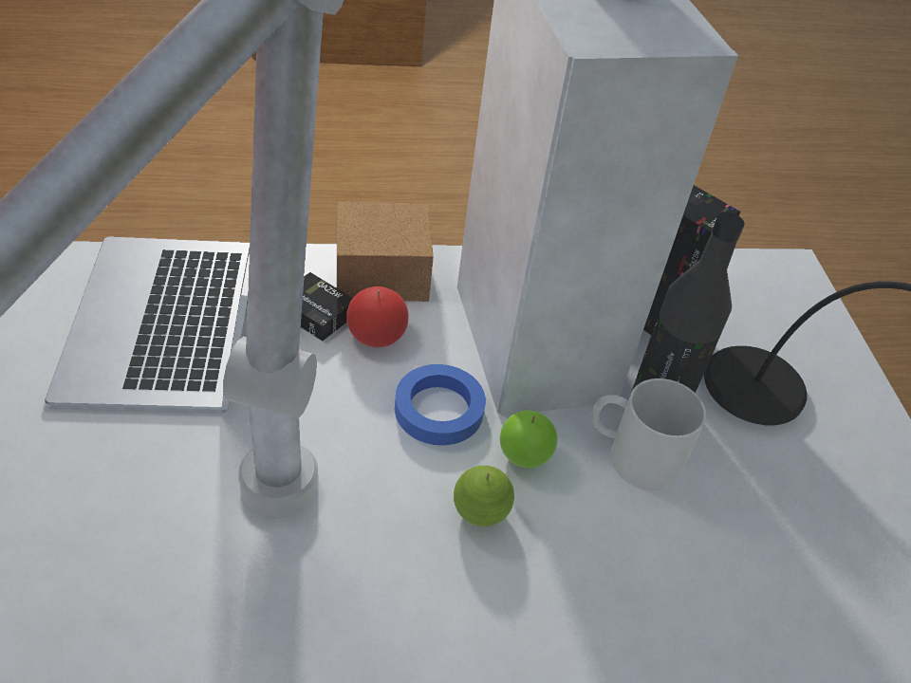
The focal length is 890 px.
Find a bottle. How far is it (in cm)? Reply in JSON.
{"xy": [694, 312], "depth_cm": 100.6}
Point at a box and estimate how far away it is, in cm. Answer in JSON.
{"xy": [384, 249], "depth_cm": 120.1}
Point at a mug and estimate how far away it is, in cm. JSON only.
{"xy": [645, 446], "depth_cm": 101.6}
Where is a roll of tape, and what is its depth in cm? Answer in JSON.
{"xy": [432, 427], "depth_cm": 107.0}
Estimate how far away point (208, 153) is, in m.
2.614
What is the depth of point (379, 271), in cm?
121.1
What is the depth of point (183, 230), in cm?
235.8
